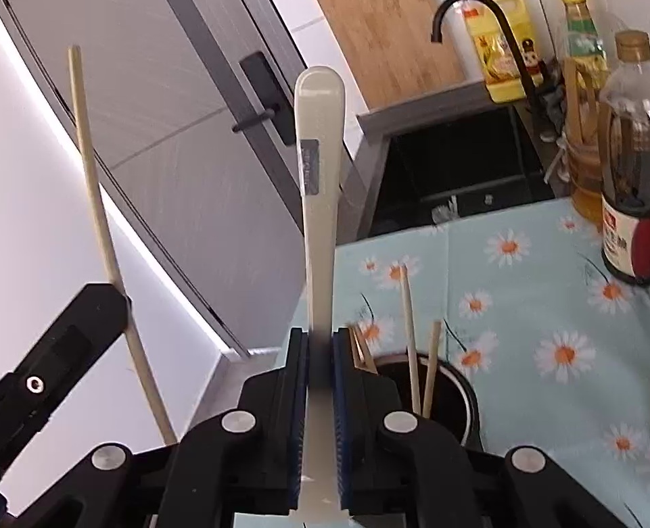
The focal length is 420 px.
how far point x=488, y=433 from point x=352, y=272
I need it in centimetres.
Around 32.7 centimetres, point to point.
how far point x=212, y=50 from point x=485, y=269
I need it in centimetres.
Around 91.7 centimetres, point to point.
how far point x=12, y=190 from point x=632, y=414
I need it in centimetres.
Around 160.7 centimetres, point to point.
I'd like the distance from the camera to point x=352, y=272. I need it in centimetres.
60.9 centimetres or so.
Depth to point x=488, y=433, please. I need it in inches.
It's about 13.3 inches away.
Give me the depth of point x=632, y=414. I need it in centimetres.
About 27.1 centimetres from the camera.
